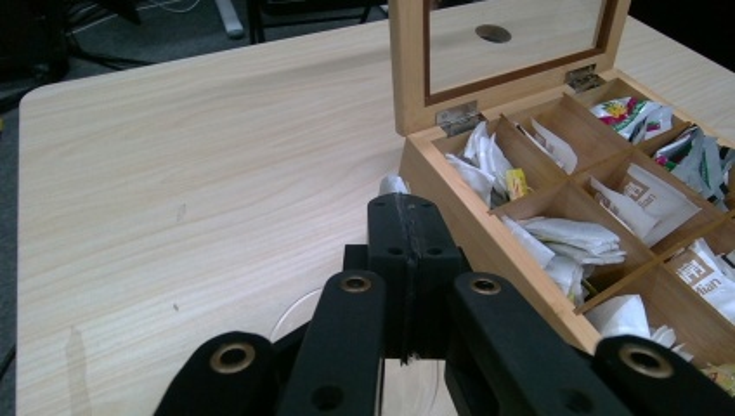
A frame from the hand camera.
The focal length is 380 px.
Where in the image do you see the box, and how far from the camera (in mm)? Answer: <451, 184>, 237 millimeters
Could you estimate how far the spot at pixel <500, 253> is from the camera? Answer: About 213 millimeters.
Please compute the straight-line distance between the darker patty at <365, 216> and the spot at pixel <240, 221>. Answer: I'd need a view that shows the darker patty, and this one doesn't.
